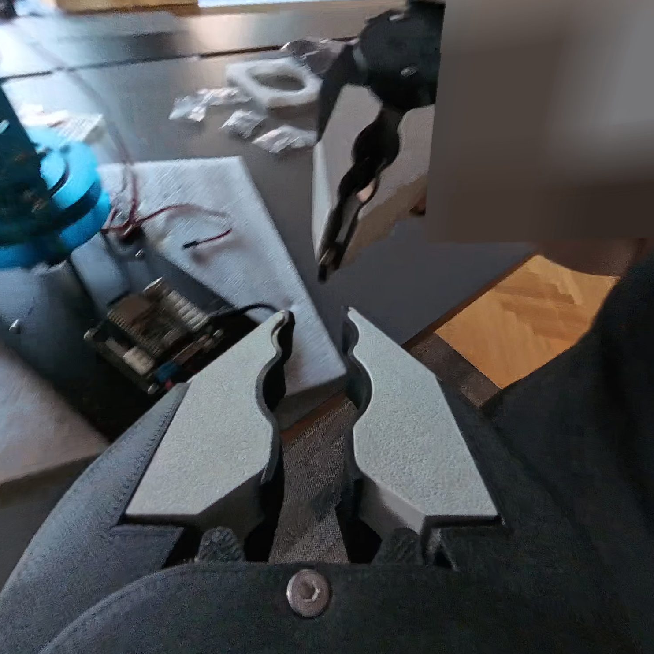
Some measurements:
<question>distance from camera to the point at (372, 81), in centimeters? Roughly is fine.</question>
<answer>21 cm</answer>
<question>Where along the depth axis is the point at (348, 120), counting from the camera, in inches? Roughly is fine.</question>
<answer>8 in</answer>
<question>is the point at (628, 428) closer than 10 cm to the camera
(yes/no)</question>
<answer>No</answer>
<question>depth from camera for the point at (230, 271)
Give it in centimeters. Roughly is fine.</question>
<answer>32 cm</answer>
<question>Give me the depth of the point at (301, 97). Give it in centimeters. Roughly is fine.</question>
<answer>55 cm</answer>
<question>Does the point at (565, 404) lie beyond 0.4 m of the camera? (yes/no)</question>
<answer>No</answer>
